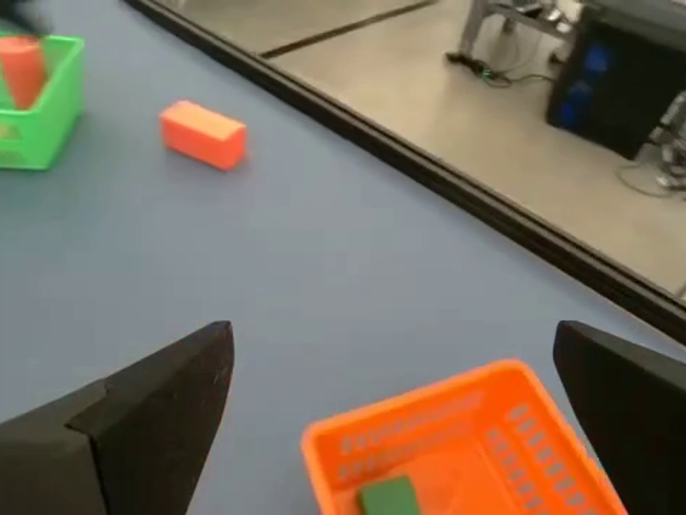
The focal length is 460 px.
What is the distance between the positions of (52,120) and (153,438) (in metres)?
0.339

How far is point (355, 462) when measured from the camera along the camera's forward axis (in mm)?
206

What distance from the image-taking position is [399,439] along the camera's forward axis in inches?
8.33

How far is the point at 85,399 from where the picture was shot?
0.219ft

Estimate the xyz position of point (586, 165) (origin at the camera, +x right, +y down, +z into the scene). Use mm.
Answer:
(1108, -419, 2063)

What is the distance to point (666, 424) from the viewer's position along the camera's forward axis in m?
0.072

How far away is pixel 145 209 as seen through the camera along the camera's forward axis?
32.7 cm

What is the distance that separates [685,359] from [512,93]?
2405 millimetres

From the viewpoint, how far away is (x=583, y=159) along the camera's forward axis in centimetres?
209.6

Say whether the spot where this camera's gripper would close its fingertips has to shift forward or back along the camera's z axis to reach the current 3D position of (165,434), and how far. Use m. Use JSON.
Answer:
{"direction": "back", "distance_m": 0.034}

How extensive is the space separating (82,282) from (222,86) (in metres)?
0.253

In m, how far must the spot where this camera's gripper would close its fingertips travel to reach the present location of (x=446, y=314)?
0.200

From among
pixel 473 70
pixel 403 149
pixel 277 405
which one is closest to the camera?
pixel 277 405

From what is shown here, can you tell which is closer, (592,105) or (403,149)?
(403,149)

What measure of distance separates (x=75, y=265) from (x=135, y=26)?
13.77 inches

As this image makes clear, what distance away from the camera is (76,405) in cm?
6.5

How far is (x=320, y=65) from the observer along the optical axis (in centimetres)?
230.2

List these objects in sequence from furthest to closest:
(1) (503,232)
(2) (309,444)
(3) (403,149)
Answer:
(3) (403,149) > (1) (503,232) > (2) (309,444)

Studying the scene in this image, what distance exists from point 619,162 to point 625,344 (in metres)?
2.438

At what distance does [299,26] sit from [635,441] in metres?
2.845

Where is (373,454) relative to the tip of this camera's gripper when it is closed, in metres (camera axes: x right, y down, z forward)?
(0.002, 0.071, 0.101)

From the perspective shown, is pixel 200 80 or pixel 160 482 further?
pixel 200 80

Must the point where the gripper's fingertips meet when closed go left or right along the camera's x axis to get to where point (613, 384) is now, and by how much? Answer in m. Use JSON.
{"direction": "right", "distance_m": 0.038}

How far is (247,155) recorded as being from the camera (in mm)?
384

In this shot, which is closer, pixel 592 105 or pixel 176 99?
pixel 176 99

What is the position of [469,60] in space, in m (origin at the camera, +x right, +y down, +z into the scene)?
(0.697, -1.080, 2.513)

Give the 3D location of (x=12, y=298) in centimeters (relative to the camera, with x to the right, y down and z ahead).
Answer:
(-19.0, 2.3, 26.6)
